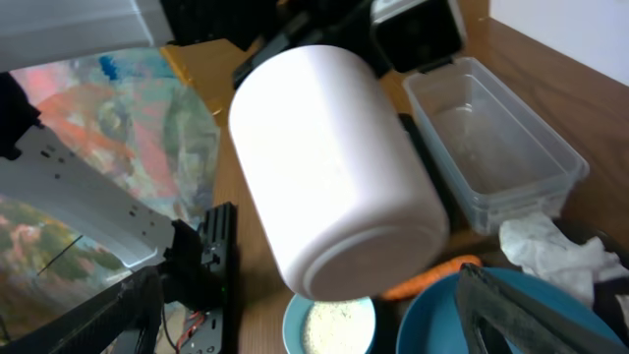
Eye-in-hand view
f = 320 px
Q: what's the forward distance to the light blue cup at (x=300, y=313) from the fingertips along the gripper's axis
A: approximately 24.6 cm
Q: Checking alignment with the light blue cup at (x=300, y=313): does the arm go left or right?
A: left
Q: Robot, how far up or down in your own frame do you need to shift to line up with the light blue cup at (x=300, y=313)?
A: 28.0 cm down
